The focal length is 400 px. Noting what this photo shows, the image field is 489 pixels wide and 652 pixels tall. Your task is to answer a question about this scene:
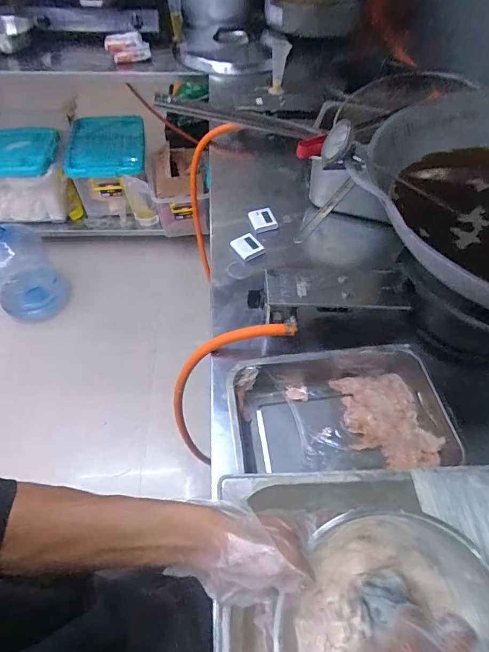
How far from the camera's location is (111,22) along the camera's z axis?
5.248 feet

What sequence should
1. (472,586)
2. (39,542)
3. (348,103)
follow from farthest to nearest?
(348,103) > (472,586) > (39,542)

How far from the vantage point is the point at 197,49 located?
5.311ft

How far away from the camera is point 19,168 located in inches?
72.25

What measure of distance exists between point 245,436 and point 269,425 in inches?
1.83

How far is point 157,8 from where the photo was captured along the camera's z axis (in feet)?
5.52

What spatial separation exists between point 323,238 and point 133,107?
147.5 cm

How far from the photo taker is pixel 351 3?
6.039 feet

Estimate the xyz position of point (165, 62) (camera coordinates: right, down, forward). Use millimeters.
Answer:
(-309, -1040, 1562)

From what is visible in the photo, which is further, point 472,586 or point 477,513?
point 477,513

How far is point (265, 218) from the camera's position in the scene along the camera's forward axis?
0.94 meters

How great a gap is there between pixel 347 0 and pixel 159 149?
1108mm

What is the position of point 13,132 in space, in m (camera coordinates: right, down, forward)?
(-1.164, -0.975, 2.013)

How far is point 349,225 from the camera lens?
0.93 metres

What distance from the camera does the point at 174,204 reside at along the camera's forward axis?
1893 millimetres

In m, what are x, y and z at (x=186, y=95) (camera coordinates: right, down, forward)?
(-0.246, -0.984, 1.694)

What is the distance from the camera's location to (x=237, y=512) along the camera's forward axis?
34.0cm

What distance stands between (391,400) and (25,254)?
1558mm

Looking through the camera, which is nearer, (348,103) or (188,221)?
(348,103)

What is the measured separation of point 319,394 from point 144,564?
394mm

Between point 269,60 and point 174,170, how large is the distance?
765 millimetres

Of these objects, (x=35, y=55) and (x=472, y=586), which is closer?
(x=472, y=586)

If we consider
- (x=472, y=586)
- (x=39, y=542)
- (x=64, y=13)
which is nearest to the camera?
(x=39, y=542)
